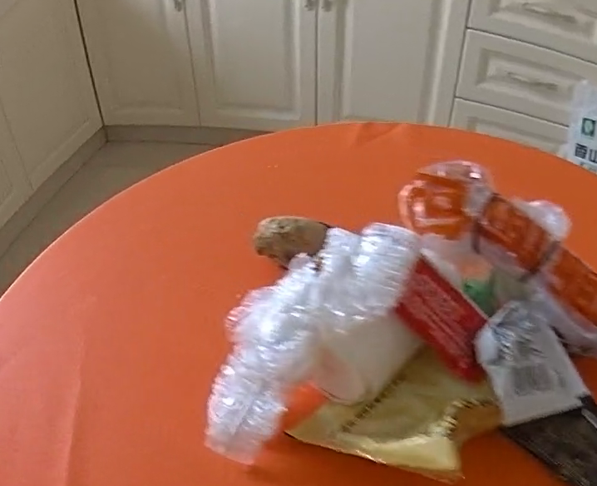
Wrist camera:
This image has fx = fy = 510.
How far does the camera sit from the point at (170,150)?
1. 3.1 m 2. 2.0 m
Answer: 2
Please report the distance between the lens and the point at (431,79).
1. 1.6 m 2. 1.0 m
Answer: 1
How far from the camera would you say the point at (546,67) is?
1. 1.4 m 2. 3.4 m 3. 2.2 m 4. 0.9 m
Answer: 1
Could you work out the distance between the point at (224,166) and the point at (170,150)?
1. 0.8 m 2. 0.4 m 3. 3.6 m 4. 1.7 m
Answer: 4
Is the distance from the camera to the point at (538,66) smaller than the distance from the camera to the point at (224,166)?
1. No 2. Yes
Answer: 1
If you measured straight from the point at (431,79) to the point at (107,110) with a ruler, what would you get?
1. 1.3 m 2. 0.8 m
Answer: 1
